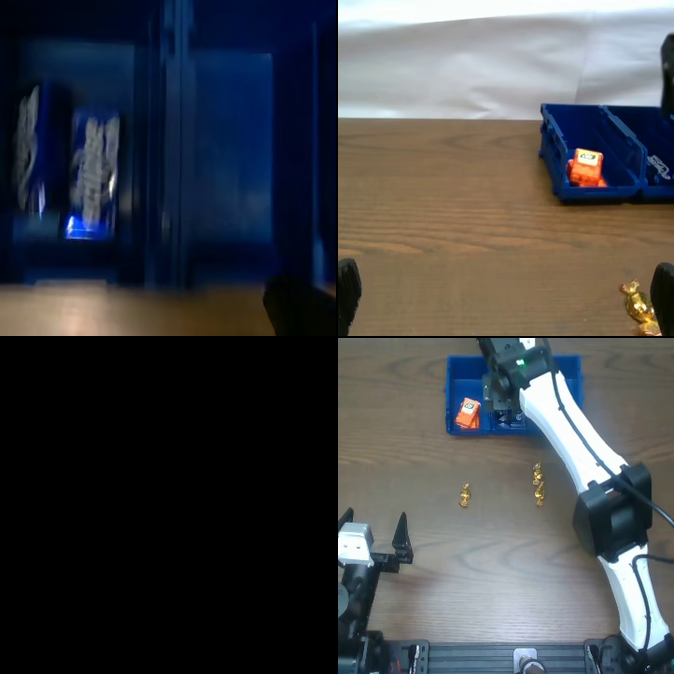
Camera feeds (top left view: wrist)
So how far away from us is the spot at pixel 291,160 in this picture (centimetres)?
Somewhere near 22.7 centimetres.
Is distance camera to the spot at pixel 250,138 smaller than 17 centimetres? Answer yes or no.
No.
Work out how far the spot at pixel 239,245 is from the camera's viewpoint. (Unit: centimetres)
The depth is 23.8 centimetres.
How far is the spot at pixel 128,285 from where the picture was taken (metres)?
About 0.186 metres.
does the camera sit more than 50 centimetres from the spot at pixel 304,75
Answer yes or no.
No.
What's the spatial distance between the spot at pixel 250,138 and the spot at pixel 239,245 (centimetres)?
Just about 7.7 centimetres.
